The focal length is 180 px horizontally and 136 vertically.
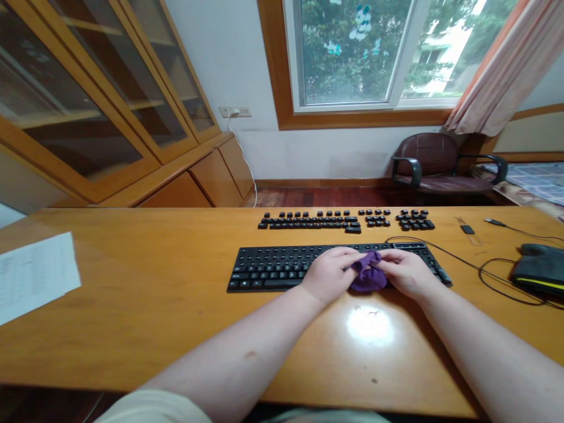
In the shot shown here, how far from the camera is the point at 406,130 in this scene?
138.9cm

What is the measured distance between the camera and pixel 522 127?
1.029m

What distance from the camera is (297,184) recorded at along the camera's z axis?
6.412 feet

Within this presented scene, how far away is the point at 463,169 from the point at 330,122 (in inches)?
45.95

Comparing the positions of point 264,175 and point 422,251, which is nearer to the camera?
point 422,251

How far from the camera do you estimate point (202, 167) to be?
3.771ft

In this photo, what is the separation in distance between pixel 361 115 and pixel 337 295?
1.657m

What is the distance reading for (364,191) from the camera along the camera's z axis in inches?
71.76

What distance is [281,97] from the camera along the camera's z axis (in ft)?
4.340

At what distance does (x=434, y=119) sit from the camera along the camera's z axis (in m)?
1.245

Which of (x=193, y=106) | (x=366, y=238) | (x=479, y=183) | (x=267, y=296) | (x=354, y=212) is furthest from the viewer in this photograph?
(x=193, y=106)

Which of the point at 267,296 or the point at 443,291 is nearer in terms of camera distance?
the point at 443,291

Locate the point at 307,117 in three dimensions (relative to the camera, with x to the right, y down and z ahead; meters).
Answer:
(0.203, -0.970, 1.402)

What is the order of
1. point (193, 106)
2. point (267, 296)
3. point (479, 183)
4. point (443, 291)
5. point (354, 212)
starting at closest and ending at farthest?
point (443, 291) < point (267, 296) < point (354, 212) < point (479, 183) < point (193, 106)

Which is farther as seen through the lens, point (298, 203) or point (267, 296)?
point (298, 203)

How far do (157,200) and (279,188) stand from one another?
1.222 meters

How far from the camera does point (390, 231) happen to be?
0.461 m

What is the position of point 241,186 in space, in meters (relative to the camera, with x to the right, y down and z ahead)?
(-0.353, -0.297, 1.685)

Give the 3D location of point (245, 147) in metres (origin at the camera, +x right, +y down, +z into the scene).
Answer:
(-0.318, -0.757, 1.685)

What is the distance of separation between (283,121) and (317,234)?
1.392 meters

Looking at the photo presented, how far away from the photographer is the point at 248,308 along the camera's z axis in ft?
1.160

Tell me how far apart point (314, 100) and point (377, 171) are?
942 millimetres

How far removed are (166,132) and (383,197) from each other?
209.6cm
